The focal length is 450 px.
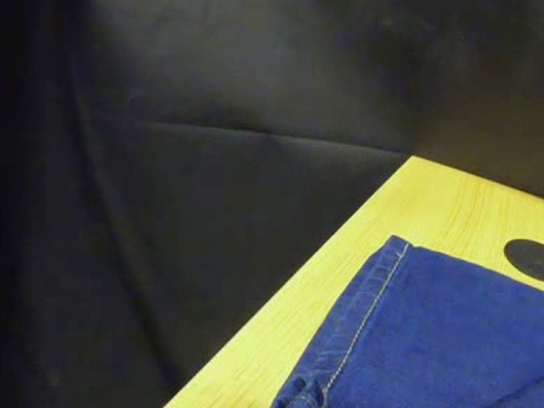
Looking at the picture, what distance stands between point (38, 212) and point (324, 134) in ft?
1.150

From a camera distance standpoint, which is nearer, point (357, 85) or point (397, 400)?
point (397, 400)

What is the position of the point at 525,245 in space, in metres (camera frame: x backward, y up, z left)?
(-0.301, -0.033, -0.195)

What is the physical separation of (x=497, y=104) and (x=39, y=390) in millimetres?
675

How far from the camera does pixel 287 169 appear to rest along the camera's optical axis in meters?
0.473

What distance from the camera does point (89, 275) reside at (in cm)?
54.9

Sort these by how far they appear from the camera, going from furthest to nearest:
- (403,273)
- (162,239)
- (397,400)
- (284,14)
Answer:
(162,239) > (284,14) > (403,273) > (397,400)

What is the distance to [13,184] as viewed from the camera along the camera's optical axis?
454 millimetres

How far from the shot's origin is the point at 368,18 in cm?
37.9

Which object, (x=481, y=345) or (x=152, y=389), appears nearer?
(x=481, y=345)

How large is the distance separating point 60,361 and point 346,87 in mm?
532

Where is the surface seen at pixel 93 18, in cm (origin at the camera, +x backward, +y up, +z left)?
(-45.3, 24.9, 21.9)

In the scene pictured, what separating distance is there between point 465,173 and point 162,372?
569mm

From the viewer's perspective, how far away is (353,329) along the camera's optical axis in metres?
0.210

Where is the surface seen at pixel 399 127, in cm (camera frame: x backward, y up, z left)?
(-41.9, 8.7, -12.3)

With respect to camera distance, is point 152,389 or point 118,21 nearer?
point 118,21

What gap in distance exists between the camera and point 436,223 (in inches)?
12.80

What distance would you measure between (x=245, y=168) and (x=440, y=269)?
0.283m

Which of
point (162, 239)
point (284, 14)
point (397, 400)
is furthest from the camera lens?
point (162, 239)

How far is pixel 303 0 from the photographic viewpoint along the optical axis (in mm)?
393

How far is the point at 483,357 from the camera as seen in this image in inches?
7.51

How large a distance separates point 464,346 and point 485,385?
0.028 meters

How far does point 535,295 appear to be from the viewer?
0.231m
